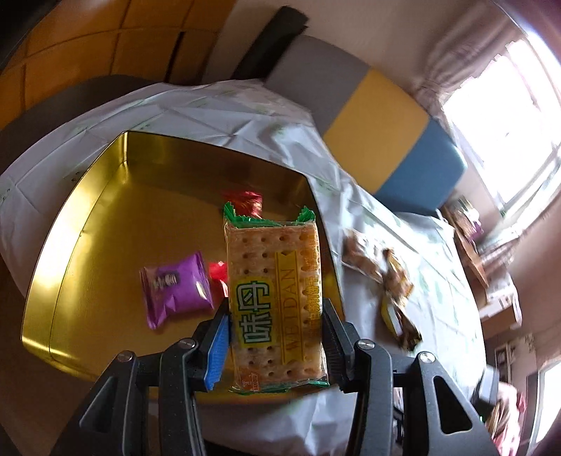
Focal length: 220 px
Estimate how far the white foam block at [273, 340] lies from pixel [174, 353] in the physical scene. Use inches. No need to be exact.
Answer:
White foam block not found
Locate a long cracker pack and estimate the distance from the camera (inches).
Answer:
[274, 267], 4 inches
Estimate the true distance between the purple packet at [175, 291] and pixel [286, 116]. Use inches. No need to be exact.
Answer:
24 inches
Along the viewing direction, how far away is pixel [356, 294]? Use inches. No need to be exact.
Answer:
11 inches
